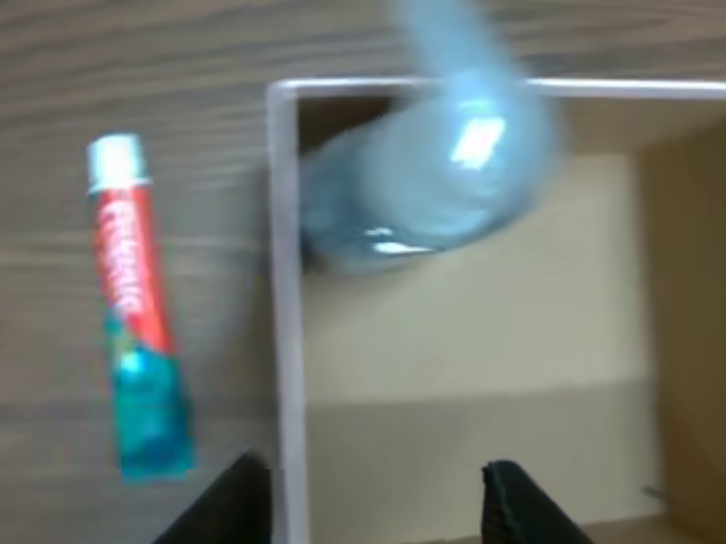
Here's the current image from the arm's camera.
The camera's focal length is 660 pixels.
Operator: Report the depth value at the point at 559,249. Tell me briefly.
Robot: Depth: 32.1 centimeters.
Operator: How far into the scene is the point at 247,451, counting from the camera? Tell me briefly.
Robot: The depth is 29.7 centimeters.
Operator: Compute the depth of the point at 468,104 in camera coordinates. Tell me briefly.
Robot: 14.7 centimeters from the camera.
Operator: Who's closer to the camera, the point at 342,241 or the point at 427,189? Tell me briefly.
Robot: Looks like the point at 427,189.
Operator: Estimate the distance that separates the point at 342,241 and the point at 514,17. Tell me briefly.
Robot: Somewhere around 19.0 centimeters.
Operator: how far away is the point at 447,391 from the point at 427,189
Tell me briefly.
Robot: About 15.2 centimeters apart.
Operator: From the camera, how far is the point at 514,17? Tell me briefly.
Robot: Looks like 33.0 centimeters.
